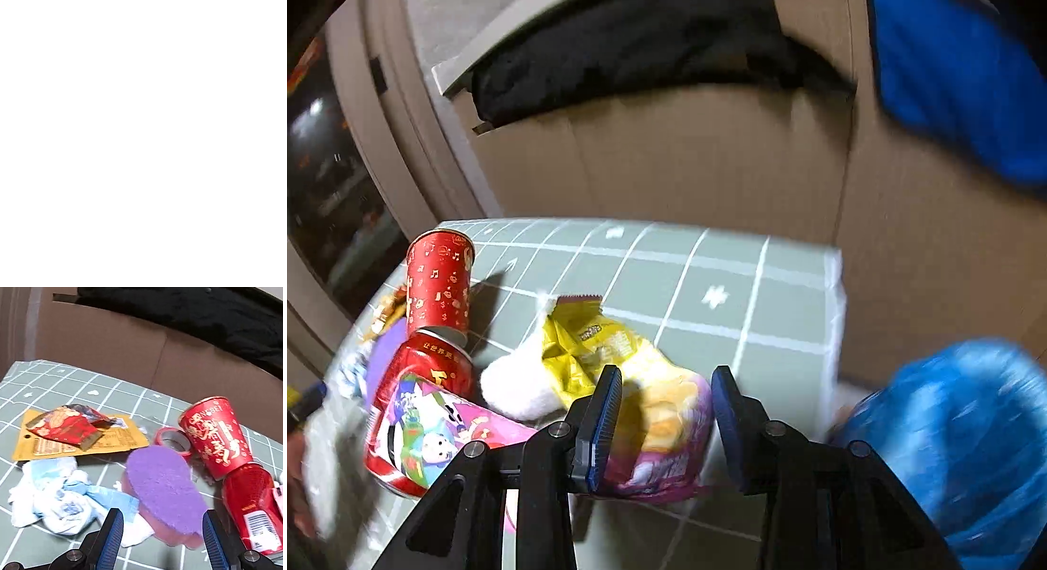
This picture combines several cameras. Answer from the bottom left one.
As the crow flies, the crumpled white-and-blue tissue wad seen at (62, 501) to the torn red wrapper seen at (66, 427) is 10.7 centimeters.
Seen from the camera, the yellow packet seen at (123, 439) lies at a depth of 22.9 centimeters.
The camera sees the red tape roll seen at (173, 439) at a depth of 27.3 centimeters.
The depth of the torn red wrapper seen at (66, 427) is 22.9 centimeters.
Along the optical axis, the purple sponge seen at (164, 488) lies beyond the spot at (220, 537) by 9.8 centimeters.
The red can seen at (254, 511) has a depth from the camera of 15.5 centimeters.
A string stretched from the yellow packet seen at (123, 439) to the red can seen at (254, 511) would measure 14.8 centimeters.
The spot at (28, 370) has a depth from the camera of 36.0 centimeters.
